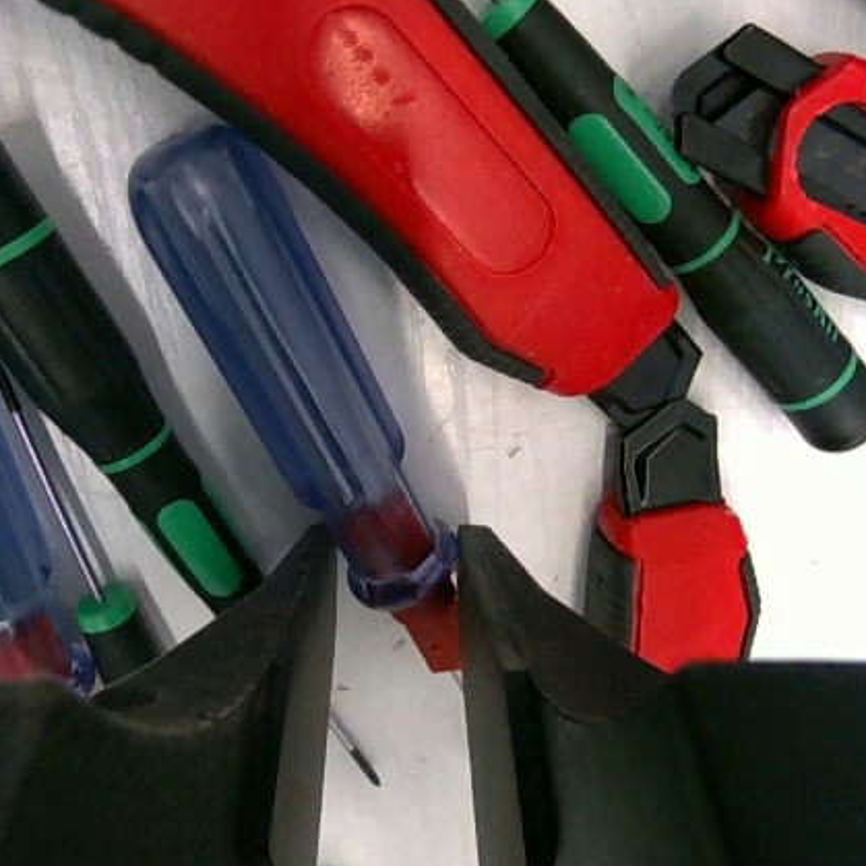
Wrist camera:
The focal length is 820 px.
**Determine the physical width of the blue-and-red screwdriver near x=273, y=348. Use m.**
Something like 0.020 metres.

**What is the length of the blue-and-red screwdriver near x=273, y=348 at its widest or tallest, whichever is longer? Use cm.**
Somewhere around 8.4 centimetres.

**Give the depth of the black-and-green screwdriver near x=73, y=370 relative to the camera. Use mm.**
114 millimetres, roughly.

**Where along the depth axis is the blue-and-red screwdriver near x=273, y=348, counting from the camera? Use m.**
Approximately 0.118 metres.

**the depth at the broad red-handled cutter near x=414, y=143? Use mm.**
I'd estimate 105 millimetres.

